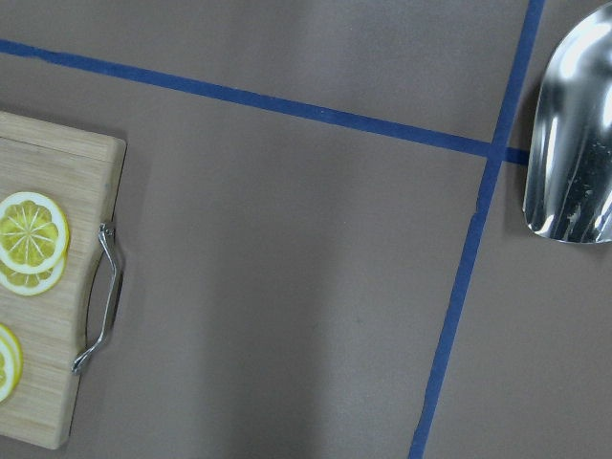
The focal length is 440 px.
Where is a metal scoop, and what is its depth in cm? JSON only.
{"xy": [568, 191], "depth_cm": 28.0}
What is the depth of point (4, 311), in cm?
32.8
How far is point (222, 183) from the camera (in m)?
0.323
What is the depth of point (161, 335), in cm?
33.5
